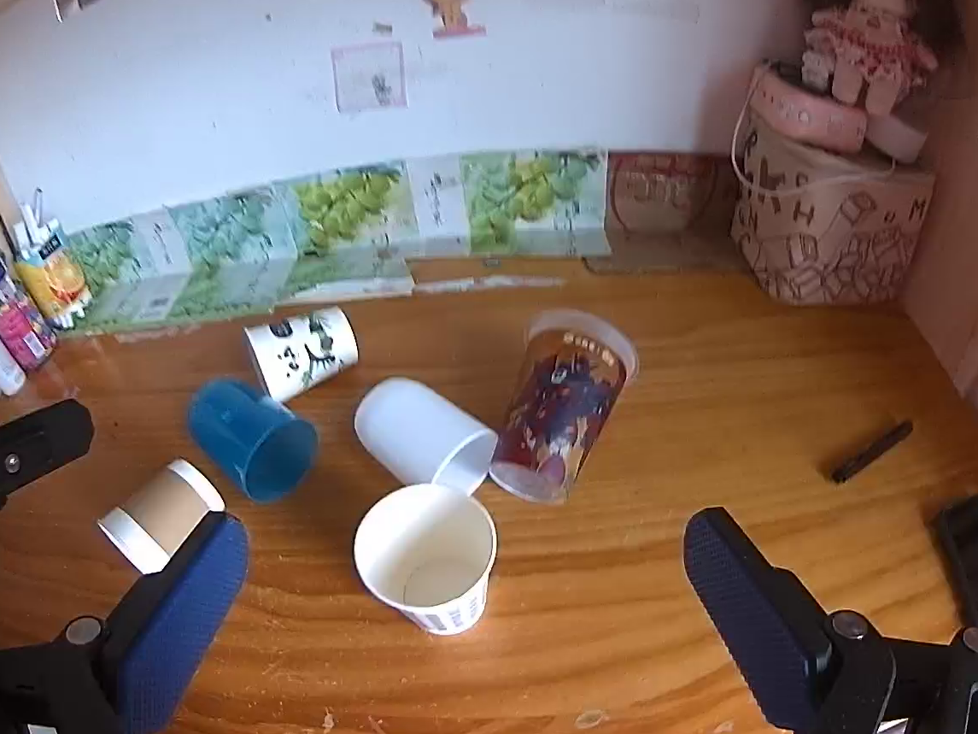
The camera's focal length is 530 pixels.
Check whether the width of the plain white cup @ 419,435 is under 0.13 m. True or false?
True

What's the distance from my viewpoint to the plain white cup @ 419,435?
Maybe 13.3 in.

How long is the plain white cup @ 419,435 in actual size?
around 4.0 in

